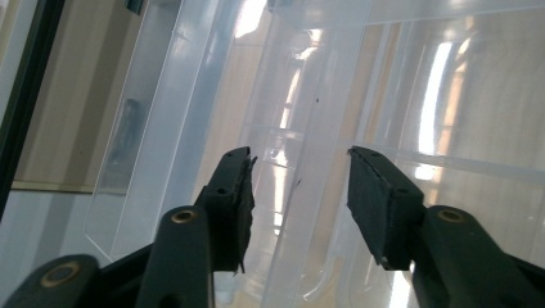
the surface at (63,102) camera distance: 42.0 in.
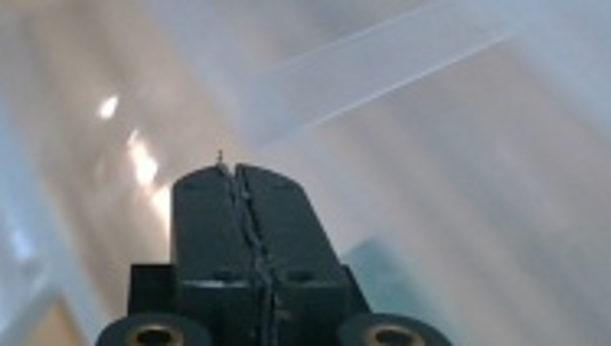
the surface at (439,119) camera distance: 13.5 in.
